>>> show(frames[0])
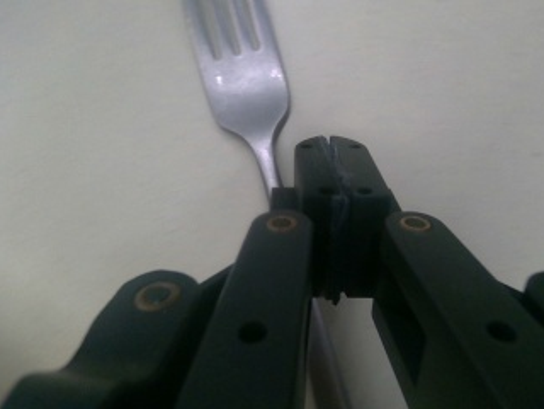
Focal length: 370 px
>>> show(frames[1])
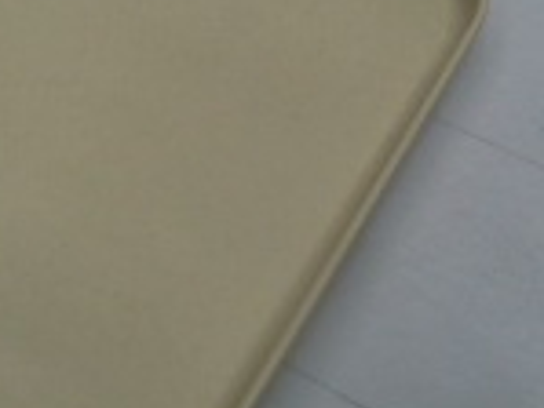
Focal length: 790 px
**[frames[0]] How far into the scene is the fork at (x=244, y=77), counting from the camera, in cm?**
10.8 centimeters

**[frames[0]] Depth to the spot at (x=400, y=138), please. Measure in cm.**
10.5 centimeters

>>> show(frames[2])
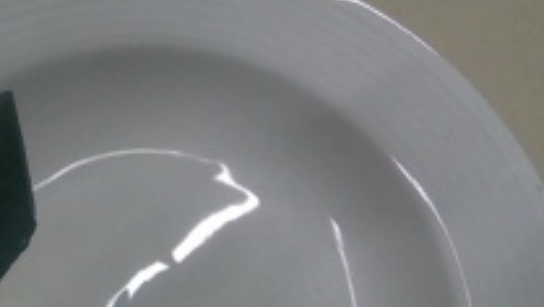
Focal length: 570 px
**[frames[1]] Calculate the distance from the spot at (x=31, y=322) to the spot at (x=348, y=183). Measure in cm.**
9.9 centimeters

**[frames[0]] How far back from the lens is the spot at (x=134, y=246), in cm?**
10.8 centimeters

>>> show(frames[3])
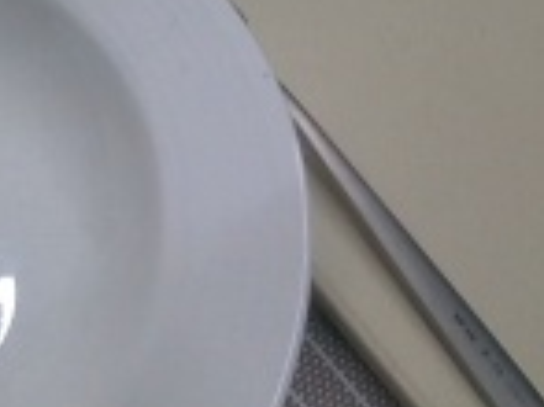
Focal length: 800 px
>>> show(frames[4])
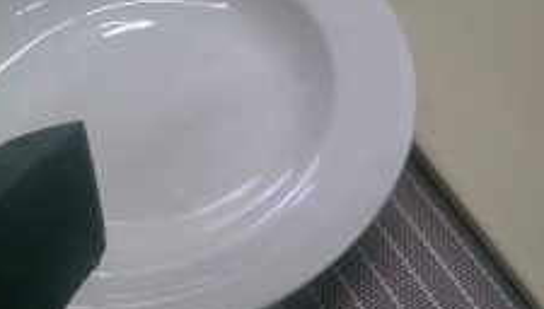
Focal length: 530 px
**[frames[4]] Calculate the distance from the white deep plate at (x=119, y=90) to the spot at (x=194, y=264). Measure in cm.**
9.0 centimeters

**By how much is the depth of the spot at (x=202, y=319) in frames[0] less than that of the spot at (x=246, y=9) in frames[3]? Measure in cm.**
17.2 centimeters

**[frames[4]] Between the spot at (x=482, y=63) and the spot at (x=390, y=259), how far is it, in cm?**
11.3 centimeters

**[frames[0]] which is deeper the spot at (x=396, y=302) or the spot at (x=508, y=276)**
the spot at (x=508, y=276)

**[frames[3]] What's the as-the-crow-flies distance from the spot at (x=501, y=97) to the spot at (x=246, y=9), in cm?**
7.9 centimeters

